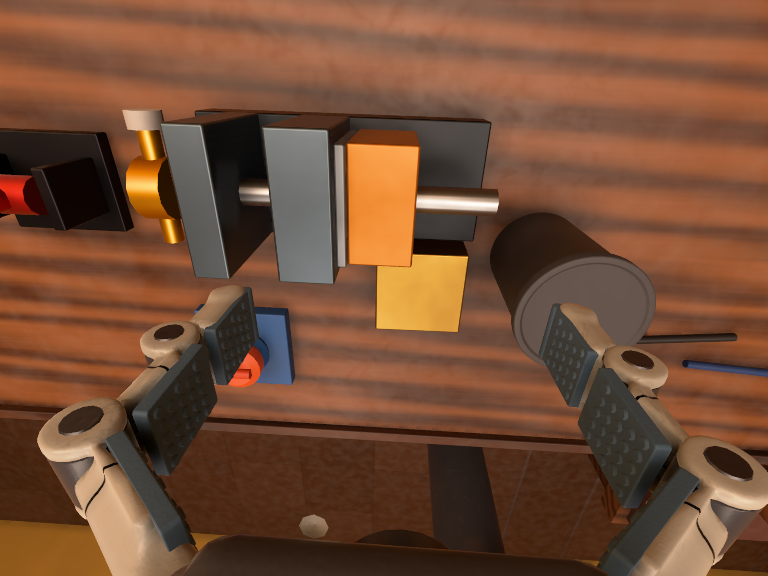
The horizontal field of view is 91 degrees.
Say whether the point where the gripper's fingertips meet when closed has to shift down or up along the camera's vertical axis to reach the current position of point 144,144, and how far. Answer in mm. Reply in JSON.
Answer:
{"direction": "up", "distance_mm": 120}

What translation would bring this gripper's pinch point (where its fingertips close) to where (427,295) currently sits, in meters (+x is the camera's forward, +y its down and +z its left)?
(0.243, -0.004, -0.039)

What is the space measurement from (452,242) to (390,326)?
110mm

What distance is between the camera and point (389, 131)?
0.317m

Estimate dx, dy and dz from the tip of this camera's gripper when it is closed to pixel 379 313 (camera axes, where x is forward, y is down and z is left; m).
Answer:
(0.256, 0.015, 0.010)

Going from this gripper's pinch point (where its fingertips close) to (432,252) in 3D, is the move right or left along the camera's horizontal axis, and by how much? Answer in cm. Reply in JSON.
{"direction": "right", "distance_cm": 4.2}

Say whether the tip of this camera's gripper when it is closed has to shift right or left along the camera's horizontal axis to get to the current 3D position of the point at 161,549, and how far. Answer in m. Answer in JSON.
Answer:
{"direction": "left", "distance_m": 0.043}

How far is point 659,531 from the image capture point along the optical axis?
0.210ft

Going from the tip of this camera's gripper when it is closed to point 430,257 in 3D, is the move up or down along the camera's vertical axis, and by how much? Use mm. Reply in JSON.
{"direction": "up", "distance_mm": 41}

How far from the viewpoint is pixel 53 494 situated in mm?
2026

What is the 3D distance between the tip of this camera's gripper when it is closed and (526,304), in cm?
19.1

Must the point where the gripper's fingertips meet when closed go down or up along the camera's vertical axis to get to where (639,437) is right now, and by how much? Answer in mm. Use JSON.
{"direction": "down", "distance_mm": 22}

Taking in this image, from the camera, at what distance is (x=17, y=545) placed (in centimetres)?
205.7

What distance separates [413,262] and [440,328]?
0.083 meters

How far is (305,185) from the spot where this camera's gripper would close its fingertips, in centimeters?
14.8

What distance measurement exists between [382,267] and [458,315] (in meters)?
0.096

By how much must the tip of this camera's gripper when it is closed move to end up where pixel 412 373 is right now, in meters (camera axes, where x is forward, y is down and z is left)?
(0.363, 0.103, -0.033)

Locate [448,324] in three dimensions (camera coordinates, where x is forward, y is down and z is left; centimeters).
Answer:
(39.8, 3.9, -6.8)

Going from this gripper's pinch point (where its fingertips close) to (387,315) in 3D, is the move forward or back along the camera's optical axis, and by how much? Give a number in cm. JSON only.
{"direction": "forward", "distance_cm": 25.7}

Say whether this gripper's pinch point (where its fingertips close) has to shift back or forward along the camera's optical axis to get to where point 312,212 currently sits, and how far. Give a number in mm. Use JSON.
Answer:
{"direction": "forward", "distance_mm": 119}
